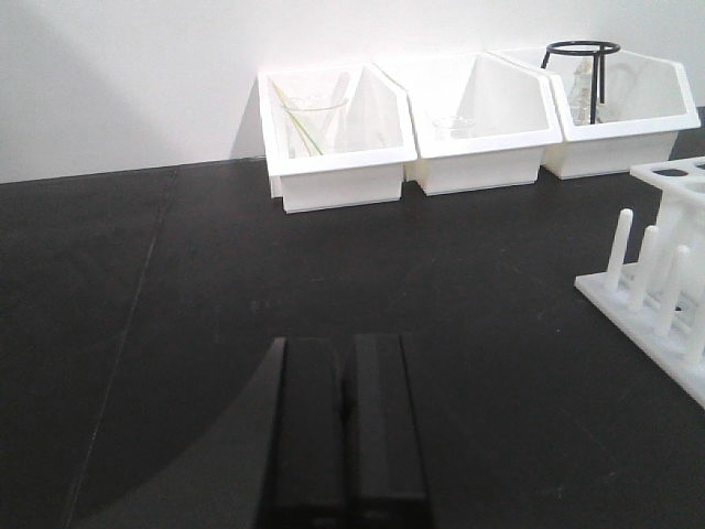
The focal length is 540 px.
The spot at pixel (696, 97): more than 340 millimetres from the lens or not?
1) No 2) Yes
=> 2
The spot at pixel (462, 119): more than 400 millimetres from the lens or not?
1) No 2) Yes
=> 2
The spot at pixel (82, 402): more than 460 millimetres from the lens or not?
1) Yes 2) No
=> 2
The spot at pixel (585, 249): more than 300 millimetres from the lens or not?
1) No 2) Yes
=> 2
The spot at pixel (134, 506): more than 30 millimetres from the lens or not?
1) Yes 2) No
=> 1
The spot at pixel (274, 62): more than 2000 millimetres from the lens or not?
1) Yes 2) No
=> 2
